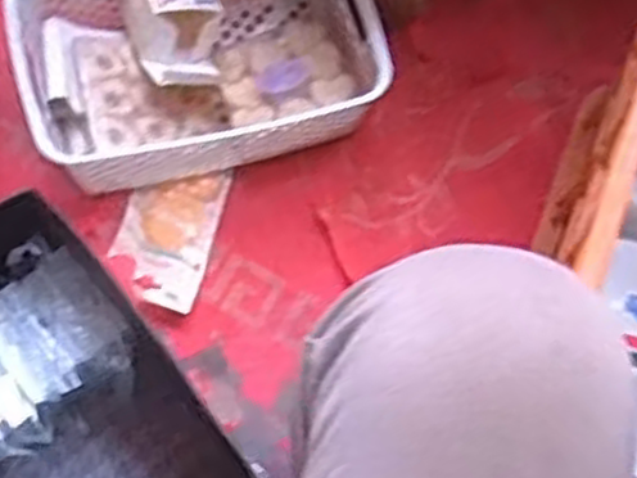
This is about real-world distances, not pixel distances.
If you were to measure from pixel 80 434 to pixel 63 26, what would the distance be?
365mm

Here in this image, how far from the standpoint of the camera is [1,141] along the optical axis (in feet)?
2.92

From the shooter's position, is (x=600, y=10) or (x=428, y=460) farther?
(x=600, y=10)

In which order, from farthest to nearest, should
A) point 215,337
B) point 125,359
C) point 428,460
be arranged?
point 215,337 → point 125,359 → point 428,460

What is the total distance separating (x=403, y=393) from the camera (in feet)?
1.13

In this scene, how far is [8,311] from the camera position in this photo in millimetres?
725

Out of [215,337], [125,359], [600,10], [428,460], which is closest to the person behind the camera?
[428,460]

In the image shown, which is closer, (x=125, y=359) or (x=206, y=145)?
(x=125, y=359)

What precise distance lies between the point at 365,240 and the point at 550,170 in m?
0.19

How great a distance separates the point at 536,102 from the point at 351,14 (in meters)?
0.20

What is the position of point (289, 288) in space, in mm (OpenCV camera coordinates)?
(-26, 44, 850)

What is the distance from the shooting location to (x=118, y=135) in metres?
0.84

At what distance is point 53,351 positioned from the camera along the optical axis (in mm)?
717

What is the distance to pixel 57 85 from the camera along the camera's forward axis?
841mm

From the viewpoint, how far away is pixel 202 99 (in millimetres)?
897

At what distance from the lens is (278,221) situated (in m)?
0.86

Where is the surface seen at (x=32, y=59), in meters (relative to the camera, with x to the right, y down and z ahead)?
(-0.246, -0.154, 0.835)

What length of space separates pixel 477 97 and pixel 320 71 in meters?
0.16

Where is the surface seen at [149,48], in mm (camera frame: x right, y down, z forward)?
(-150, -168, 865)

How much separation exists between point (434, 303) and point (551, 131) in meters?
0.60

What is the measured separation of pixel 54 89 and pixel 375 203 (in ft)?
0.97

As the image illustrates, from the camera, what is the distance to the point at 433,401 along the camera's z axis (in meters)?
0.34
